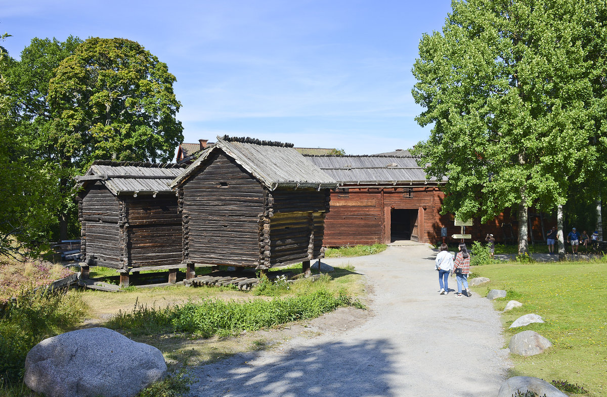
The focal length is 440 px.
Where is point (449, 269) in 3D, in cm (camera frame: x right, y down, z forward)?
(555, 270, 1659)

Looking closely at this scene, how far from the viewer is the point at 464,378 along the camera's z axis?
8.27 metres

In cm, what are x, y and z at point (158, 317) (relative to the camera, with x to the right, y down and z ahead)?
(-402, 328, 1209)

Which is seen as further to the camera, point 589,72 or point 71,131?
point 71,131

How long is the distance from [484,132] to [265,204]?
1292 cm

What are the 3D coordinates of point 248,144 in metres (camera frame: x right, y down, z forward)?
(-2.47, -2.42, 19.55)

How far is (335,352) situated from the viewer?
10266 millimetres

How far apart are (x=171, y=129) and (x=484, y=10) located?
22.6 metres

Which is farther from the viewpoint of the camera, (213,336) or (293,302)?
(293,302)

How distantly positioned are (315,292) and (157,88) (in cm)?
2286

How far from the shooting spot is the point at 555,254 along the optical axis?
27312 mm

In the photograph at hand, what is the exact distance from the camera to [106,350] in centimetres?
757

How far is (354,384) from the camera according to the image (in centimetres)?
816

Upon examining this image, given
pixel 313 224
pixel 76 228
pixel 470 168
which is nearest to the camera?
pixel 313 224

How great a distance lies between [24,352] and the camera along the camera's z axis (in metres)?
8.62

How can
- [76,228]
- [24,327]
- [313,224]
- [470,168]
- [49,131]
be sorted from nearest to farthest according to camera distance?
1. [24,327]
2. [313,224]
3. [470,168]
4. [49,131]
5. [76,228]

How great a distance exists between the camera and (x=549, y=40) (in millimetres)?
21578

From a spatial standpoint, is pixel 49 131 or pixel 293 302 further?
pixel 49 131

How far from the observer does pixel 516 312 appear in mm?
13188

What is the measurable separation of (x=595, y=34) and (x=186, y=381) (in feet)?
83.4

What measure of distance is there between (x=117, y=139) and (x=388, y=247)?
20584 millimetres

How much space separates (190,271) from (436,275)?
11.8 m

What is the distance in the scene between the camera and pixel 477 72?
23.4 meters
